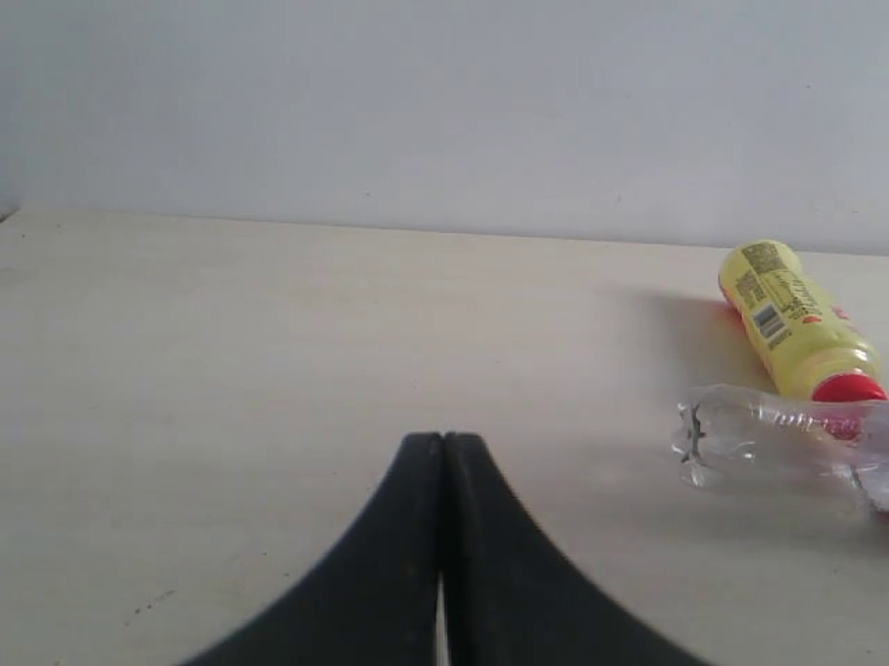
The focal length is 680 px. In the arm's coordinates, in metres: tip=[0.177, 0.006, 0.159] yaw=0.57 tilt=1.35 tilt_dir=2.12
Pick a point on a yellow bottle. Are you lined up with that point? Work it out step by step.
Yellow bottle: at (816, 357)
Where the gripper would land if lowered vertically: below the image
Offset right in the image ≈ 0.251 m
Offset up in the image ≈ 0.270 m
Image right, in the arm's axes = (cos(yaw), sin(yaw)) = (cos(0.57), sin(0.57)) = (0.842, 0.540)
Image up, in the arm's axes = (-sin(yaw), cos(yaw)) = (-0.540, 0.842)
Move = offset right · image right + offset up · image up = 0.251 · (0.842, 0.540) + 0.270 · (-0.540, 0.842) = (0.066, 0.363) m
New position = tip + move = (0.177, 0.006) + (0.066, 0.363) = (0.243, 0.369) m
Distance to move = √(0.066² + 0.363²) = 0.369 m
Lined up (within 0.02 m)? 0.369 ≥ 0.02, so no
